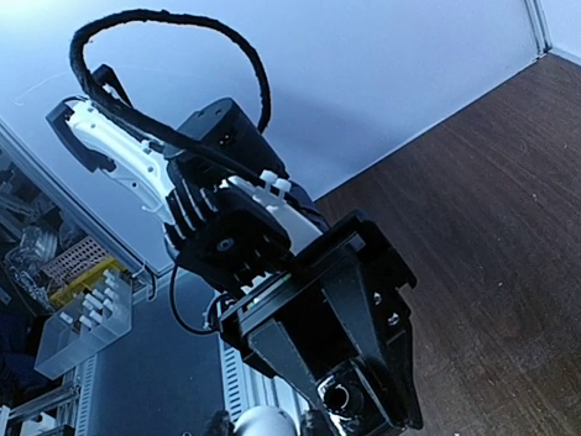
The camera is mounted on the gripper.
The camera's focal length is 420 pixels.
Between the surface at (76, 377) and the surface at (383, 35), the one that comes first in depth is the surface at (383, 35).
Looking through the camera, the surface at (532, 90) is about 67 centimeters away.
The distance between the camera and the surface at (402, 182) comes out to 71 centimeters.
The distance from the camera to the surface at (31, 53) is 58 centimeters.
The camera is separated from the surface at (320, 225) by 26 centimeters.
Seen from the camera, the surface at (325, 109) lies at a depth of 75 centimeters.
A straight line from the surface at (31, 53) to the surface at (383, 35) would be 62 centimeters long.
